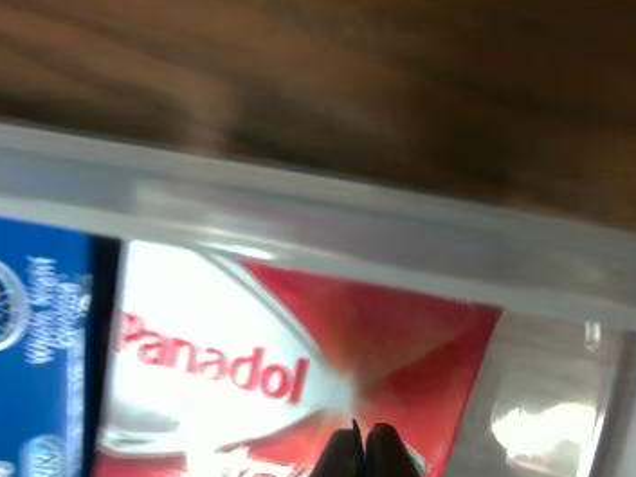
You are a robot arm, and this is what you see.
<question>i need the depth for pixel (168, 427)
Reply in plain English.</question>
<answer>Close to 0.117 m.</answer>
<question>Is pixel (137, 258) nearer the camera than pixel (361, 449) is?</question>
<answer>no</answer>
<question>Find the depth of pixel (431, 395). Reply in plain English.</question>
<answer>It's roughly 0.110 m from the lens.</answer>
